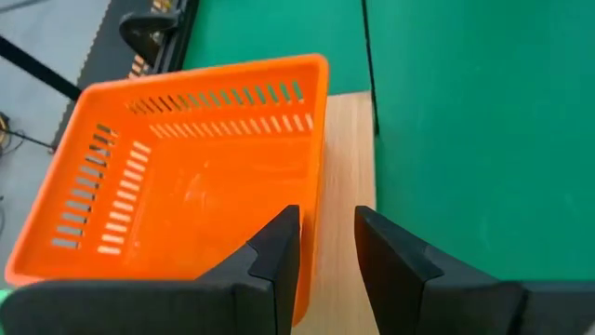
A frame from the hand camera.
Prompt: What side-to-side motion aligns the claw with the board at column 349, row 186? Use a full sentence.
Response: For the fingers to line up with the board at column 349, row 186, the hand should shift 16 millimeters right.

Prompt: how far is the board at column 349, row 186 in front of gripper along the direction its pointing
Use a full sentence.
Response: The approach-axis offset between the TCP and the board at column 349, row 186 is 55 millimeters.

